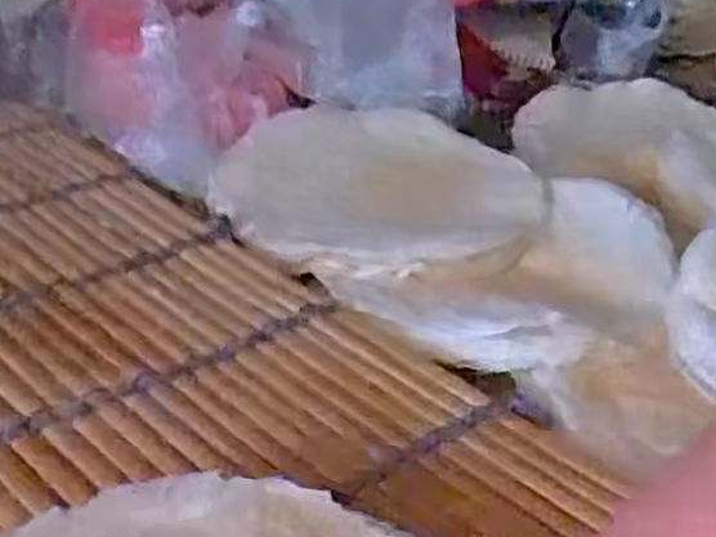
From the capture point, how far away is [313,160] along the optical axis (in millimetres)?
1142

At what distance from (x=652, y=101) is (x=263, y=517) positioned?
1108 millimetres

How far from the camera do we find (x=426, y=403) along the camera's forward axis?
782mm

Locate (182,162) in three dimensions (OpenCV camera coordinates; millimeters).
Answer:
(-203, -122, 1128)

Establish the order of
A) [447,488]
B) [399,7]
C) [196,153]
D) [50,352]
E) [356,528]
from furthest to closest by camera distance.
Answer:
[399,7] > [196,153] > [50,352] > [447,488] > [356,528]

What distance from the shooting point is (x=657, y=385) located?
2.718 ft

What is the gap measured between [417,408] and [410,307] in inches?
6.94

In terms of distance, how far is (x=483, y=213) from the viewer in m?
1.079

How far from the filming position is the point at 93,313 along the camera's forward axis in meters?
0.859

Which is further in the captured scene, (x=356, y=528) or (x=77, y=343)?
(x=77, y=343)

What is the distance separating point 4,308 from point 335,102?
0.587 meters

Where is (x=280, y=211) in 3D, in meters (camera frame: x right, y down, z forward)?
(-0.085, -0.062, 1.063)

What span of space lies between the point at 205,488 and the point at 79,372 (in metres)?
0.207

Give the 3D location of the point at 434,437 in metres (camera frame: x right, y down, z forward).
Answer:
(0.060, 0.132, 0.742)

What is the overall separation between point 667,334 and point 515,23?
2.683 ft

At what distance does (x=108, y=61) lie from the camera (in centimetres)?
120.6

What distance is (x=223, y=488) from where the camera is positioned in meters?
0.616

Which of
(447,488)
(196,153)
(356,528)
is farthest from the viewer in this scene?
(196,153)

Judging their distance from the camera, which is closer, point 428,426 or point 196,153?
point 428,426

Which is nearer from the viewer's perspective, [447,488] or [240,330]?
[447,488]

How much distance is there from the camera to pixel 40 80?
4.146 feet

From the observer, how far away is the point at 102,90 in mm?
1213

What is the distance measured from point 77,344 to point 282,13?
23.57 inches
